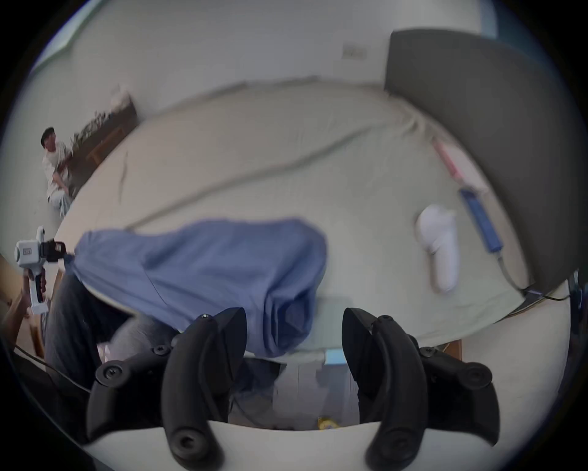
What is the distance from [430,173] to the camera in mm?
329

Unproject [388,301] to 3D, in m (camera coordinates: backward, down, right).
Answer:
(-0.189, 0.083, 0.120)

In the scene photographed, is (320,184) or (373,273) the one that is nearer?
(373,273)

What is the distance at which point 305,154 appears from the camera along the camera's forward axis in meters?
0.352

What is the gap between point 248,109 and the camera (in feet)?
1.913

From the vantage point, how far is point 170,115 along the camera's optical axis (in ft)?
2.568

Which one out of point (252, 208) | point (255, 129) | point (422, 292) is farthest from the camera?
point (255, 129)

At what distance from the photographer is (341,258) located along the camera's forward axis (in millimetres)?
225

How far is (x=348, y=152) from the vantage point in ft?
1.180

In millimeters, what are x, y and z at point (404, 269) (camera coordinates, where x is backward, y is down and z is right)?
(-210, 47, 154)

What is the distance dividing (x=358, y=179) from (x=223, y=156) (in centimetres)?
30.9

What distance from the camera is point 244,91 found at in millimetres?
838

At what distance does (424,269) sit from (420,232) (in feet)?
0.190

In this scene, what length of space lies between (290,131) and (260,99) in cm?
47.7

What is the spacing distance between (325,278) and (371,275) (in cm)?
6.1

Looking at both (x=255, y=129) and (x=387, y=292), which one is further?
(x=255, y=129)

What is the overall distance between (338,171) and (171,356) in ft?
1.149

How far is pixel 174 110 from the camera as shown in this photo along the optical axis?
862 millimetres

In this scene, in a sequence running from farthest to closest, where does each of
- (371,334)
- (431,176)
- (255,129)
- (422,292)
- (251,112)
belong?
(251,112), (255,129), (431,176), (422,292), (371,334)

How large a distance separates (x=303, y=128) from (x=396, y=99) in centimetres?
88.4

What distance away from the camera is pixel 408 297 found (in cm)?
18.9

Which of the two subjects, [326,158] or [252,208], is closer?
[252,208]

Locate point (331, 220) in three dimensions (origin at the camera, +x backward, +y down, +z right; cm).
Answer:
(-25.7, -2.3, 5.7)
